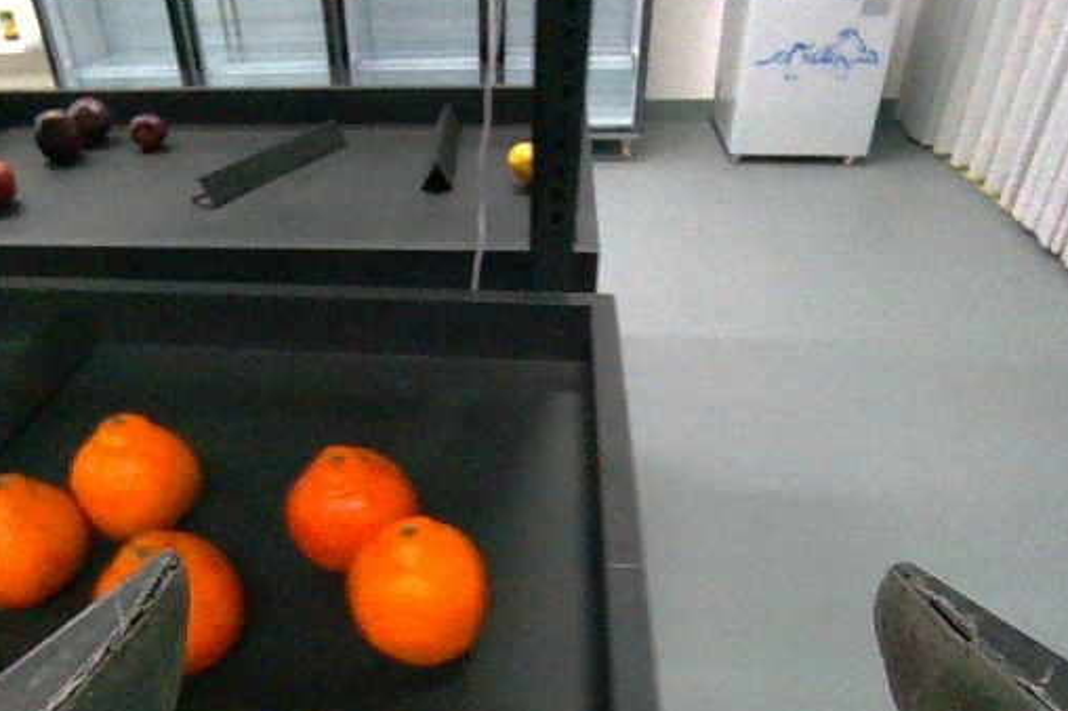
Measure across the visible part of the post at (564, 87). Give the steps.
Real size ≈ 5.1 cm
Edges: (531, 86), (584, 88)
Size in pixels = √((584 - 531)² + (88 - 86)²) = 53 px
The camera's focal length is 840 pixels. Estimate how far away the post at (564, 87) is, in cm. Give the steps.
Depth = focal length · real size / size in pixels = 840 · 5.1 / 53 = 80.8 cm
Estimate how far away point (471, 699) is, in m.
0.545
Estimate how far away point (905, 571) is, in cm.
9.6
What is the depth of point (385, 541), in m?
0.555
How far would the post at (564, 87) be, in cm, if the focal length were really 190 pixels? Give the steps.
Depth = focal length · real size / size in pixels = 190 · 5.1 / 53 = 18.3 cm
